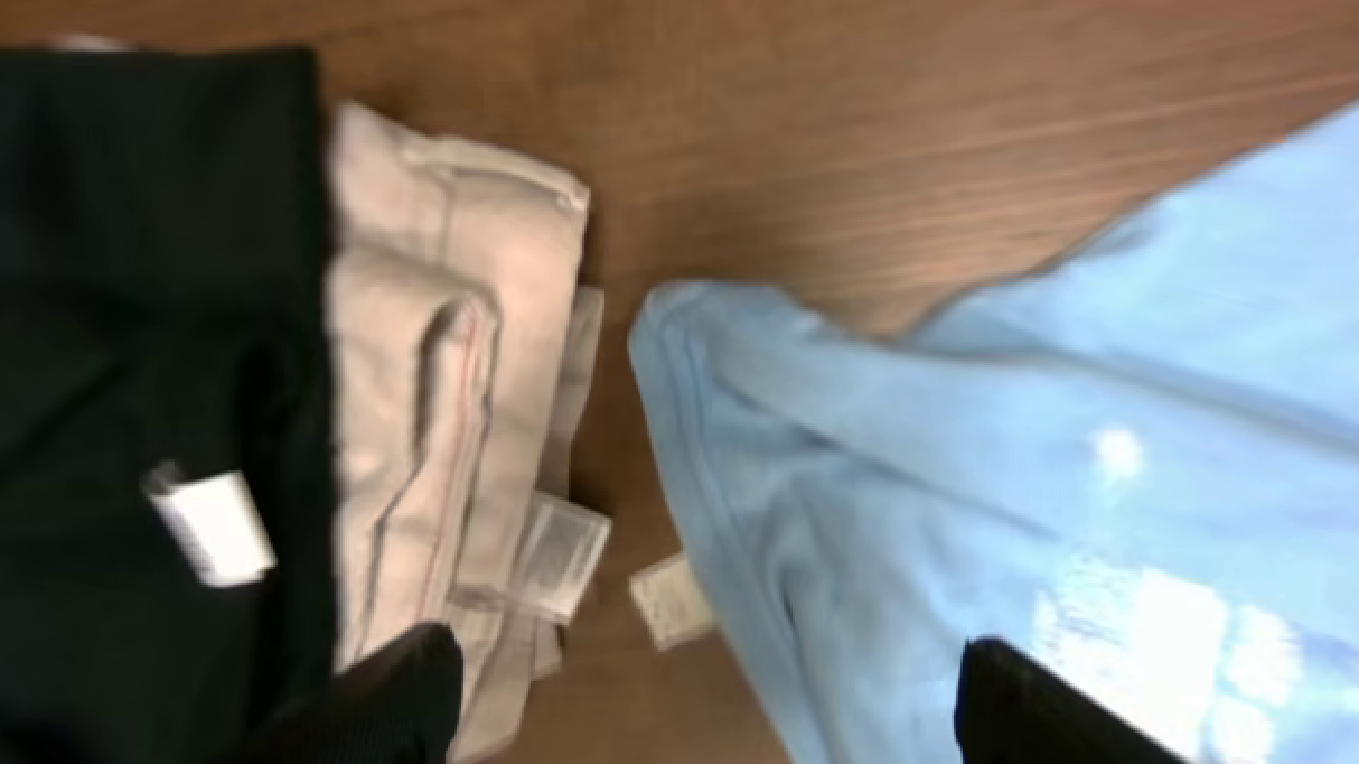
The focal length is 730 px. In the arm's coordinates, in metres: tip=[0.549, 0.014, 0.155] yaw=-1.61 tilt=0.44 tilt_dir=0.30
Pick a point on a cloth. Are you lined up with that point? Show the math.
Cloth: at (1098, 478)
Spot straight below the gripper: (783, 484)
Error right in the picture ≈ 0.101 m
Error up in the picture ≈ 0.005 m
Picture right, in the arm's axes = (cos(yaw), sin(yaw)) = (cos(-1.61), sin(-1.61)) = (-0.039, -0.999)
Picture up, in the arm's axes = (-sin(yaw), cos(yaw)) = (0.999, -0.039)
Move = error right × picture right + error up × picture up = 0.101 × (-0.039, -0.999) + 0.005 × (0.999, -0.039) = (0.001, -0.101) m
Target = tip + move = (0.549, 0.014) + (0.001, -0.101) = (0.550, -0.087) m
Distance to move = √(0.001² + (-0.101)²) = 0.101 m
Lined up (within 0.02 m)? 0.101 ≥ 0.02, so no
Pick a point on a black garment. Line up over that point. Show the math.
Black garment: at (162, 236)
Spot straight below the gripper: (783, 484)
Error right in the picture ≈ -0.152 m
Error up in the picture ≈ 0.072 m
Picture right, in the arm's axes = (cos(yaw), sin(yaw)) = (cos(-1.61), sin(-1.61)) = (-0.039, -0.999)
Picture up, in the arm's axes = (-sin(yaw), cos(yaw)) = (0.999, -0.039)
Move = error right × picture right + error up × picture up = -0.152 × (-0.039, -0.999) + 0.072 × (0.999, -0.039) = (0.078, 0.149) m
Target = tip + move = (0.549, 0.014) + (0.078, 0.149) = (0.627, 0.163) m
Distance to move = √(0.078² + 0.149²) = 0.168 m
Lined up to begin with (within 0.02 m)? 0.168 ≥ 0.02, so no
